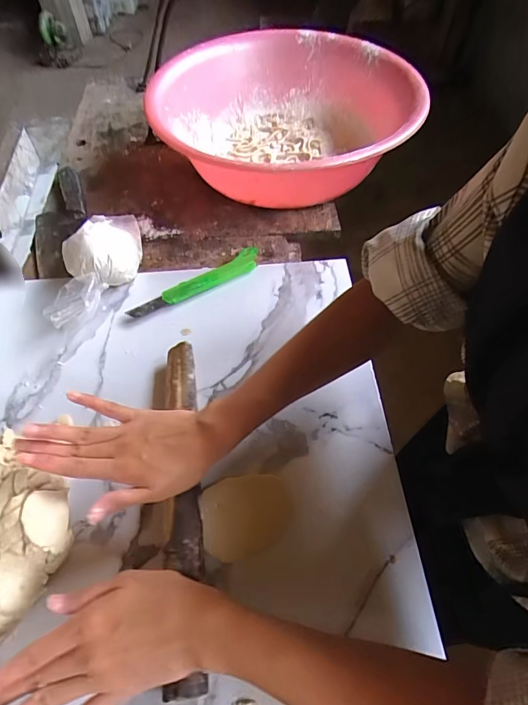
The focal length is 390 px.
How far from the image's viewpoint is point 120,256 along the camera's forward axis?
49.8 centimetres

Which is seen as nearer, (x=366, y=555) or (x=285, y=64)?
(x=366, y=555)

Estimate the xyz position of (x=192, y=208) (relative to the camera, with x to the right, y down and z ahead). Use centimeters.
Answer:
(-11.8, -23.9, 64.8)

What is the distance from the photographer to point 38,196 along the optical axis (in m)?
2.002

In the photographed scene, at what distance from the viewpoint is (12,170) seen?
1.809 meters

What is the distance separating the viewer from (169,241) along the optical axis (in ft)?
1.937

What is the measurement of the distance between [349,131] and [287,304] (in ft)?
1.376

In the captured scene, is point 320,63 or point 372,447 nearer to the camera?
point 372,447

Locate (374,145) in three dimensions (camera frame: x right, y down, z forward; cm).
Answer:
(14.0, -26.2, 49.6)

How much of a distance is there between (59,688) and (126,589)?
0.071 meters

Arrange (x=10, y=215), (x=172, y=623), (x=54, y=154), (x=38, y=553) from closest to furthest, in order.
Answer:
1. (x=172, y=623)
2. (x=38, y=553)
3. (x=10, y=215)
4. (x=54, y=154)

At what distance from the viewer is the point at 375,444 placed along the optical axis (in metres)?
0.406

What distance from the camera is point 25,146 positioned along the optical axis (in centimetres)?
194.5

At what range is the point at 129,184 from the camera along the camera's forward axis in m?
0.658

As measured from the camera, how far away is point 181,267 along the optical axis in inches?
21.95

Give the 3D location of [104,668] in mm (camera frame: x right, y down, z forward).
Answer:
(-109, 214, 266)

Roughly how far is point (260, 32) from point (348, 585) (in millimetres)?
850

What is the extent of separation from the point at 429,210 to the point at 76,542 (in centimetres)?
43.2

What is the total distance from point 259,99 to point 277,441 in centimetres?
67.0

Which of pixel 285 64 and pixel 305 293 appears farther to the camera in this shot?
pixel 285 64

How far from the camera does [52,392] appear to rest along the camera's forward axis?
44.3cm

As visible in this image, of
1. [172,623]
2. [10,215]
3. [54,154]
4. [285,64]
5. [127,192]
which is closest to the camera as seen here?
[172,623]

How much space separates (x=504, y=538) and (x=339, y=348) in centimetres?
25.8
